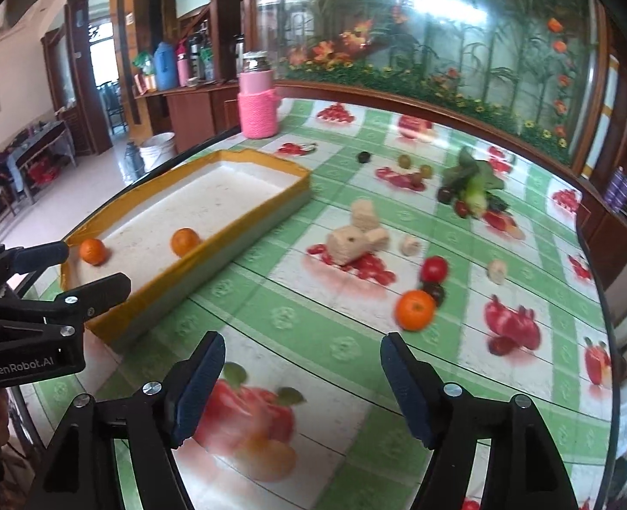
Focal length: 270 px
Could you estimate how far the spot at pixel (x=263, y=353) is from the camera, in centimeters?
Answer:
Approximately 19.5 centimeters.
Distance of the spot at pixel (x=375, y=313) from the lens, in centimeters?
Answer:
Roughly 22.7 centimeters.
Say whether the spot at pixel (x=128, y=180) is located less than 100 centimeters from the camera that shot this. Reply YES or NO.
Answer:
NO
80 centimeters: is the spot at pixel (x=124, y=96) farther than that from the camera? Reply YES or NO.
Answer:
YES
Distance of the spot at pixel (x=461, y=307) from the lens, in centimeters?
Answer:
That's 23.4 centimeters.
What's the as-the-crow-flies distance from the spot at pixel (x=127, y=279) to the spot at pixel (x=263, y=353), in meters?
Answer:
About 0.116 meters, straight-line.
